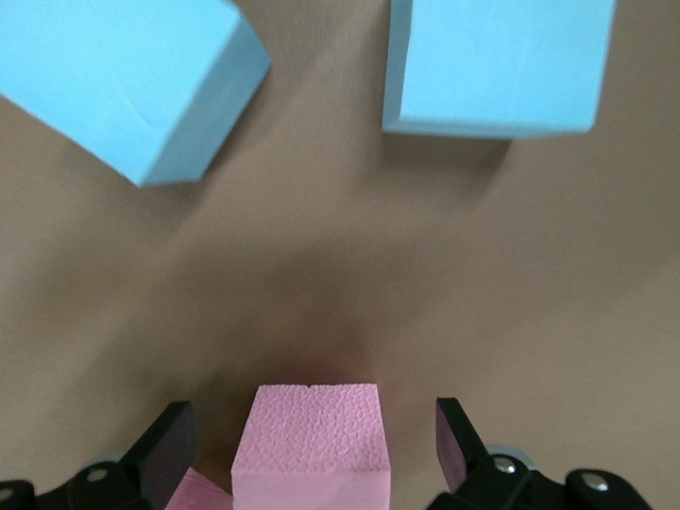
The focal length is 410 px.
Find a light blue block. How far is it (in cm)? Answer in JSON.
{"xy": [147, 82], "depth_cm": 12.1}
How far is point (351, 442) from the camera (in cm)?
16.7
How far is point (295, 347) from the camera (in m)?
0.206
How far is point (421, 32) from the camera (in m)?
0.119
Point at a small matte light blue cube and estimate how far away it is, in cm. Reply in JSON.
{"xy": [480, 68], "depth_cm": 12.1}
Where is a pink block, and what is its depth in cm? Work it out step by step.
Location: (312, 448)
Endpoints: (239, 447), (386, 447)
Span in pixels = 386 - 239 = 147 px
Physical span: about 6.0 cm
Distance = focal length * physical span / span in pixels = 410 * 6.0 / 147 = 16.7 cm
